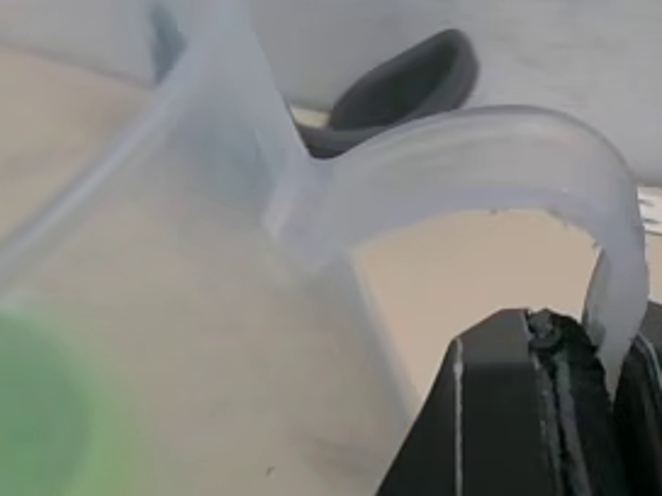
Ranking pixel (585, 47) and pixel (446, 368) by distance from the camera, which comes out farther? pixel (585, 47)
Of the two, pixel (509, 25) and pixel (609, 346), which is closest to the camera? pixel (609, 346)
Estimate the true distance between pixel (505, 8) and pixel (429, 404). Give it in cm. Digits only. 55.2
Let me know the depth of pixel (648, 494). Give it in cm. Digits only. 6.1
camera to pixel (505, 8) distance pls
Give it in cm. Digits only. 59.0
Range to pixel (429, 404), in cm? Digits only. 6.9
